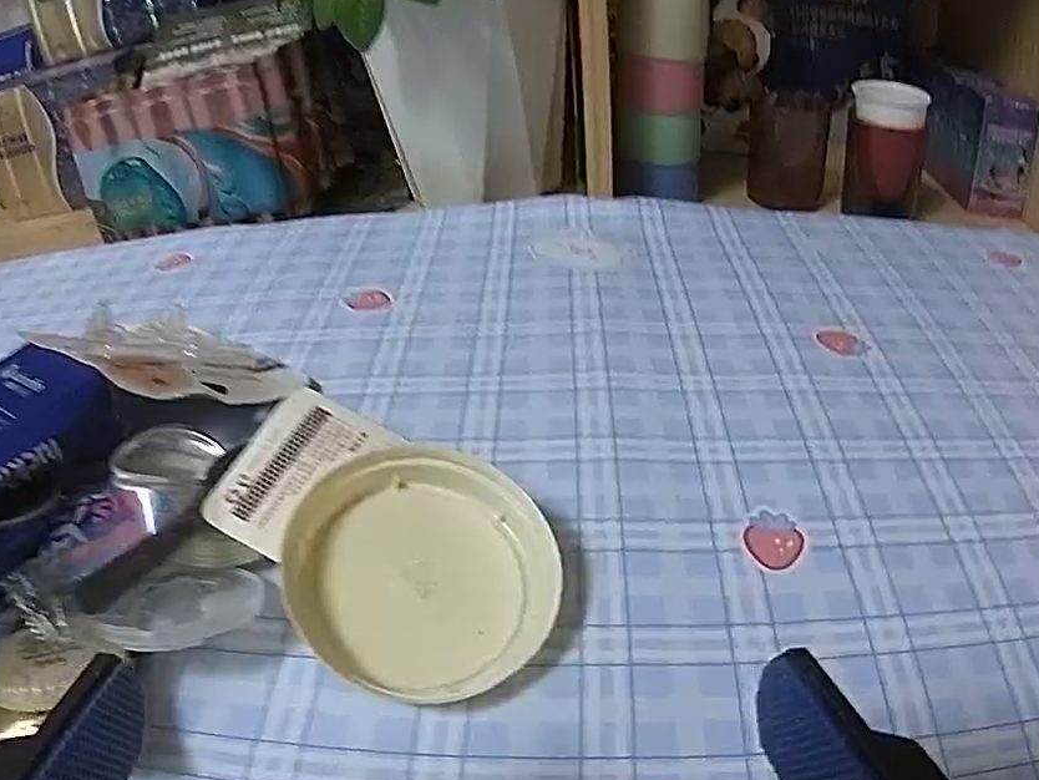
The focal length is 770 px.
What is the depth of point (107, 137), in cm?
55.2
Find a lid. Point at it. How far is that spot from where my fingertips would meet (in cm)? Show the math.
Where the fingertips would meet: at (460, 661), depth: about 12.9 cm
Lid: at (421, 570), depth: about 26.1 cm
Forward = object depth - fingertip depth = 26.1 - 12.9 = 13.2 cm
Right of the fingertips: about -1.2 cm
Down from the fingertips: about 0.5 cm
Straight-line distance = sqrt(forward^2 + right^2 + down^2) = sqrt(13.2^2 + (-1.2)^2 + 0.5^2) = 13.3 cm
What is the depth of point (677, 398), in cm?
34.7
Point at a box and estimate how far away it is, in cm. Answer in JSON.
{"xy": [982, 125], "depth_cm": 50.3}
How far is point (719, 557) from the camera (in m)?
0.270
